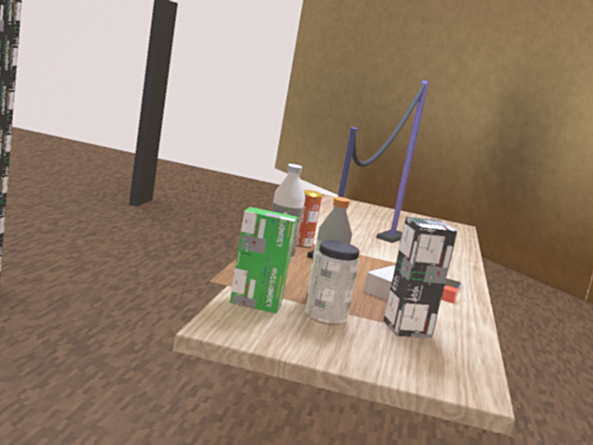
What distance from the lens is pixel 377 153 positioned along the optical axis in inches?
65.51

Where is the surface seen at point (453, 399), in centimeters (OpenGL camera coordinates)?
(23.3, -26.2, -101.0)

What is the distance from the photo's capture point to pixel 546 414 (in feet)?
8.523

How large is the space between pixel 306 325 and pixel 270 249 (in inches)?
5.72

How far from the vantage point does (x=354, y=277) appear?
3.945ft

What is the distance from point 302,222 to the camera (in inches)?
64.74

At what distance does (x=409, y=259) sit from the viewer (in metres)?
1.193

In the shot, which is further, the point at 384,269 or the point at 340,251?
the point at 384,269

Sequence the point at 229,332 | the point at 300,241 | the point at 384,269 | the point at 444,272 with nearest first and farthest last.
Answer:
1. the point at 229,332
2. the point at 444,272
3. the point at 384,269
4. the point at 300,241

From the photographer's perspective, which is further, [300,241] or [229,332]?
[300,241]

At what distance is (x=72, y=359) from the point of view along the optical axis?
2.412 meters

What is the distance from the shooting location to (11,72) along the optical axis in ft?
8.697

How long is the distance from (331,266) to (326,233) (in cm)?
9.9

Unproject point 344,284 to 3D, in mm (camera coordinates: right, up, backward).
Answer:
(83, -107, -1190)

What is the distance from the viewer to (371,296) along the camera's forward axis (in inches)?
55.07

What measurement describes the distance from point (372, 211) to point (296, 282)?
2.815 ft

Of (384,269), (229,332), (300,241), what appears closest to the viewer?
(229,332)

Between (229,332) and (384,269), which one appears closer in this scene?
(229,332)

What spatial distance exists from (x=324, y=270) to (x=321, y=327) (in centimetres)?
10.0

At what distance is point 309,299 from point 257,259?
0.389 ft

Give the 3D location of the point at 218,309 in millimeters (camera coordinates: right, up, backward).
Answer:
(-135, -149, -1195)

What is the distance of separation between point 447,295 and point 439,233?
0.311 meters

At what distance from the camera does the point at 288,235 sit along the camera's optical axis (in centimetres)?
118.5
